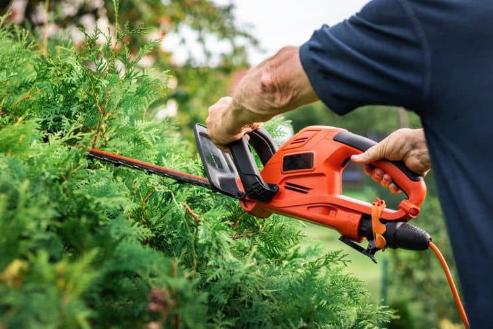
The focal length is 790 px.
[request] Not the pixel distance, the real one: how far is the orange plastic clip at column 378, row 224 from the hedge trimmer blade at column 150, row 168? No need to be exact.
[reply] 0.4 m
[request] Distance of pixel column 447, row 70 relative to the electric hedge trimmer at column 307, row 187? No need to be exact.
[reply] 0.4 m
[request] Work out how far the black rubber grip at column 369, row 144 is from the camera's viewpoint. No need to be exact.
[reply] 1.4 m
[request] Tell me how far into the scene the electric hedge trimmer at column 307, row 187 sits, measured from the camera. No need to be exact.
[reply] 1.4 m
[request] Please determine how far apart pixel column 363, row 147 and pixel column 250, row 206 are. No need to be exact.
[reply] 0.2 m
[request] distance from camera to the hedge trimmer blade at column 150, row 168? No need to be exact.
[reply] 1.3 m
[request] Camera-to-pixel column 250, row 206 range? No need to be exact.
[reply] 1.3 m
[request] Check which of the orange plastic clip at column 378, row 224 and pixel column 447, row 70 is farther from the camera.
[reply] the orange plastic clip at column 378, row 224
